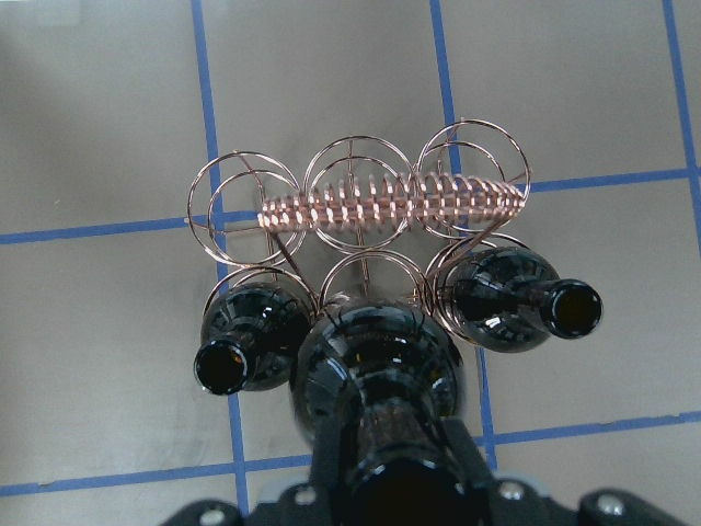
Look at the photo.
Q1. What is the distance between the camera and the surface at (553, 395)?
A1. 489 millimeters

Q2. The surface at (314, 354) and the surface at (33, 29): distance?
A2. 506 millimeters

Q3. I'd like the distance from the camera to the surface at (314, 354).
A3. 202 millimeters

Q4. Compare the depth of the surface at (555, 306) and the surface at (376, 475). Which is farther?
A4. the surface at (555, 306)

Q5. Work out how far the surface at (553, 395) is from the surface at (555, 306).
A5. 290 millimeters

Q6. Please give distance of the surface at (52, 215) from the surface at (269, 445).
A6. 307 millimeters

